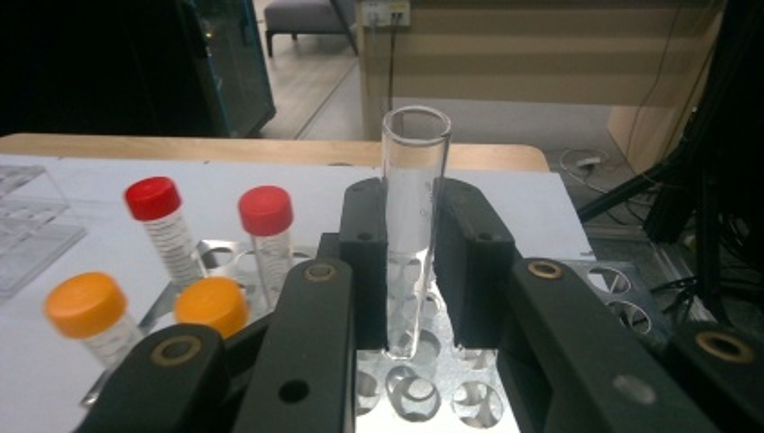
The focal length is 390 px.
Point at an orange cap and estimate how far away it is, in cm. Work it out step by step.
Position in the image: (85, 304)
Edges: (71, 278), (99, 333)
Span in pixels = √((99 − 71)² + (333 − 278)²) = 62 px
Real span ≈ 2.2 cm
Distance = focal length × real span / span in pixels = 390 × 2.2 / 62 = 13.8 cm
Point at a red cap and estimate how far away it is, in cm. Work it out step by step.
Position in the image: (263, 202)
Edges: (240, 216), (291, 205)
Span in pixels = √((291 − 240)² + (216 − 205)²) = 52 px
Real span ≈ 2.0 cm
Distance = focal length × real span / span in pixels = 390 × 2.0 / 52 = 15.0 cm
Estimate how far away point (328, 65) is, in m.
3.12
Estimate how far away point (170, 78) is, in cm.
138.7
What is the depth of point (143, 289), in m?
0.30
